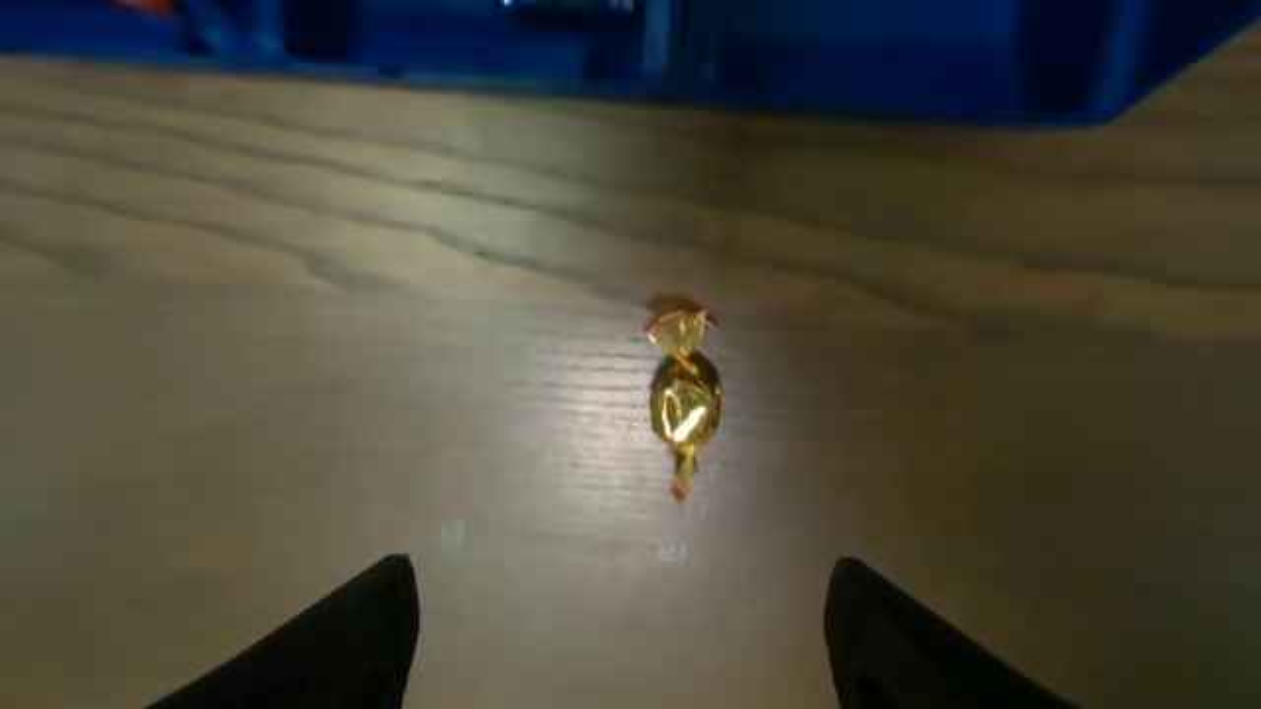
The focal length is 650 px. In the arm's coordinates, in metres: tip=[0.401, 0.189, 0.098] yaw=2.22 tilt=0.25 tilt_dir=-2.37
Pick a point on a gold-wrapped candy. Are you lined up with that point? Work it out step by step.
Gold-wrapped candy: pixel (684, 400)
Spot straight below the gripper: (642, 372)
Offset right in the image: about 0.013 m
Offset up in the image: about -0.005 m
Image right, in the arm's axes = (cos(yaw), sin(yaw)) = (cos(2.22), sin(2.22)) = (-0.605, 0.797)
Image up, in the arm's axes = (-sin(yaw), cos(yaw)) = (-0.797, -0.605)
Move = offset right * image right + offset up * image up = 0.013 * (-0.605, 0.797) + (-0.005) * (-0.797, -0.605) = (-0.004, 0.013) m
Goal = tip + move = (0.401, 0.189) + (-0.004, 0.013) = (0.397, 0.202) m
Length of the move = sqrt((-0.004)^2 + 0.013^2) = 0.014 m
Lined up (within 0.02 m)? 0.014 < 0.02, so yes
